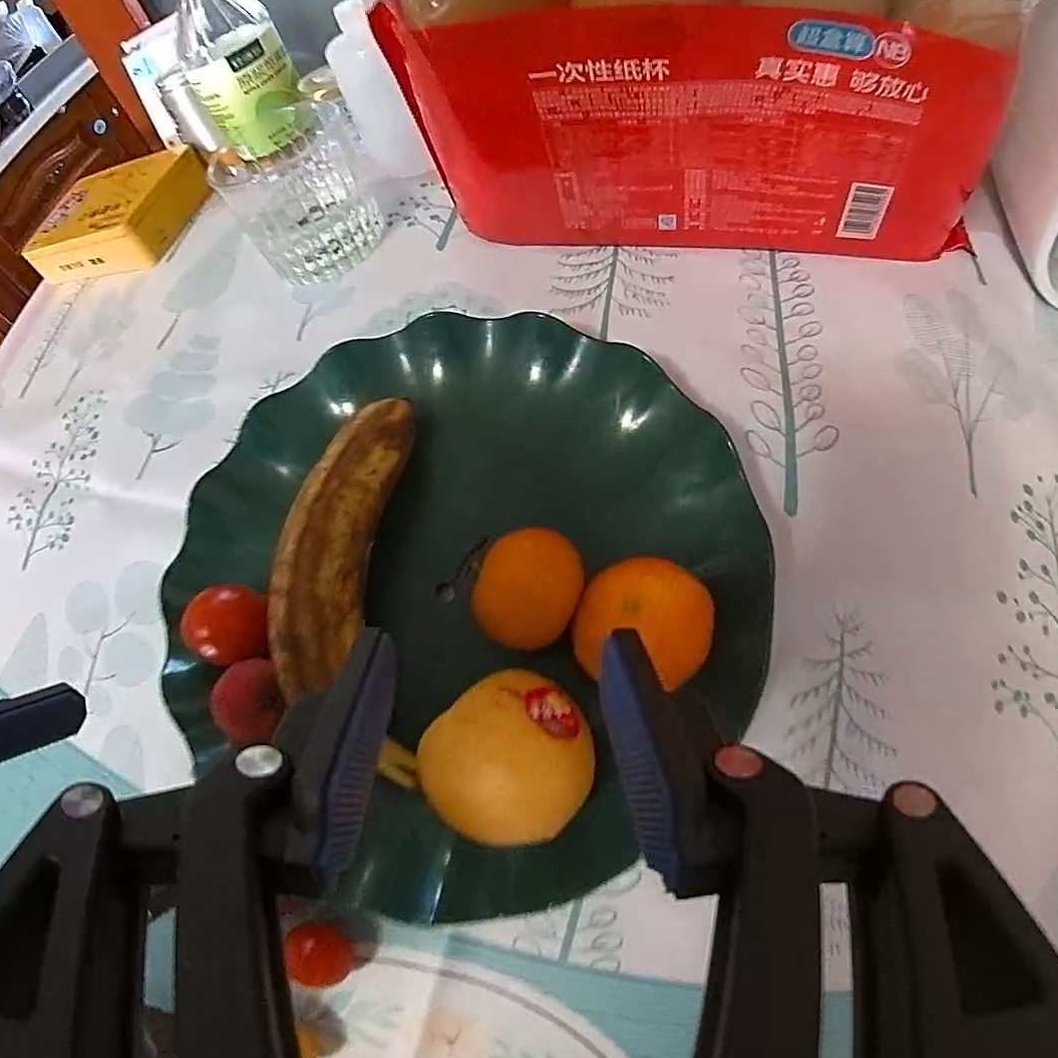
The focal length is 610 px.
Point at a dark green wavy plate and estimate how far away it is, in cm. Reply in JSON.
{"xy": [541, 425], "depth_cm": 25.2}
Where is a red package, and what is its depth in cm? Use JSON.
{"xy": [652, 22], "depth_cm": 17.0}
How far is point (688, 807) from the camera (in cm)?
7.1
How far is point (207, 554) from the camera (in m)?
0.247
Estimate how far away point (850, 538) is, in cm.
21.2
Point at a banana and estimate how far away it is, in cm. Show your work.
Location: (323, 548)
Endpoints: (281, 533), (368, 557)
Apparent span = √((368 − 281)² + (557 − 533)²) = 90 px
Real span ≈ 3.4 cm
Depth = focal length × real span ÷ apparent span = 610 × 3.4 ÷ 90 = 23.0 cm
